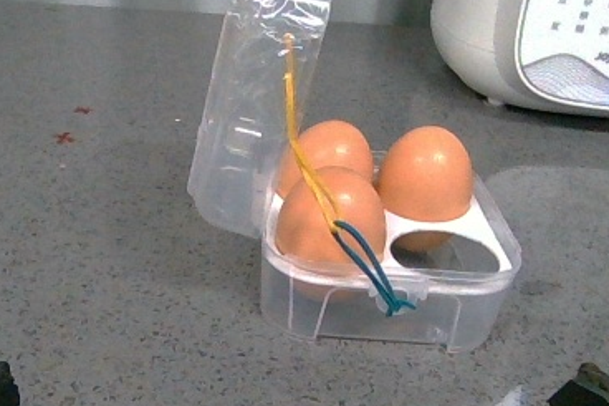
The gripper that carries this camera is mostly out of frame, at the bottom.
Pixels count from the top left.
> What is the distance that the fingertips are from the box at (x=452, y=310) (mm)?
about 157 mm
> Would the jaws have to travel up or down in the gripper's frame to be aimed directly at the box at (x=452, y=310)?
down
